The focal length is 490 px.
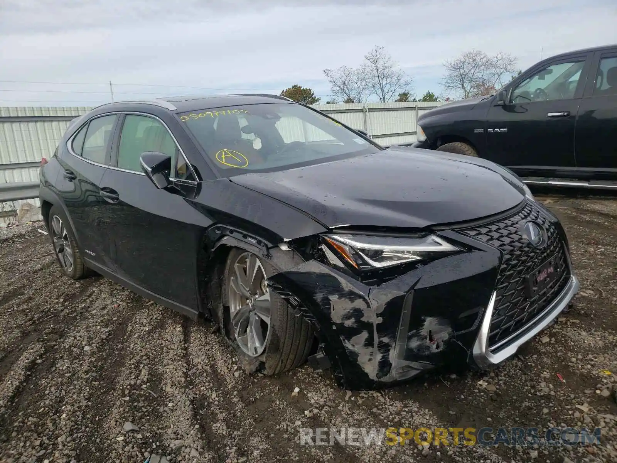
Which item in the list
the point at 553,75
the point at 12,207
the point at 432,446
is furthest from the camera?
the point at 12,207

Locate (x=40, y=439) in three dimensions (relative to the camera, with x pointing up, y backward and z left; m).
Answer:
(-1.06, -2.50, 1.37)

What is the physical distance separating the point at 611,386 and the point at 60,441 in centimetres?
277

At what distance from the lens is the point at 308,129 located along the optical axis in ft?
12.9

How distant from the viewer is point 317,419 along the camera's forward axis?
242 cm

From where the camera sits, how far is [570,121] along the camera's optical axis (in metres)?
5.92

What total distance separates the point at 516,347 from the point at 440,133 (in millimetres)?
5238

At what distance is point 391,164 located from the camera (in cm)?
311

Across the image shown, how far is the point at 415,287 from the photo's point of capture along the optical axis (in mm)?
2133

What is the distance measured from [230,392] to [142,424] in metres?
0.48

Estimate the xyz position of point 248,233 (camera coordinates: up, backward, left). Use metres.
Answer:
(-0.01, -2.55, 0.31)

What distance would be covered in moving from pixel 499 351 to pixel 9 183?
772 centimetres

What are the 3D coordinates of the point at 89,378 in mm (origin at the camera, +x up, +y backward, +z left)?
(-922, -3072, 1375)

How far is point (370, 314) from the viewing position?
2.14 meters

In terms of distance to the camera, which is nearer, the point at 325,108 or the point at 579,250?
the point at 579,250

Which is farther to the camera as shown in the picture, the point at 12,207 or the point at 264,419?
the point at 12,207

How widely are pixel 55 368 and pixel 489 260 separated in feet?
9.23

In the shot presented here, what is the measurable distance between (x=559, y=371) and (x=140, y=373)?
2433 millimetres

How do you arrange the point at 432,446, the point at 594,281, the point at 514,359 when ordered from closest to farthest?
the point at 432,446 < the point at 514,359 < the point at 594,281

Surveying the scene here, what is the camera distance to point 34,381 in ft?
10.2

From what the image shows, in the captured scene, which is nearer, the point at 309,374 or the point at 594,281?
the point at 309,374

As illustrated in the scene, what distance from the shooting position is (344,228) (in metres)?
2.25

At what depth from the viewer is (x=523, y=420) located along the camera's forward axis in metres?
2.25
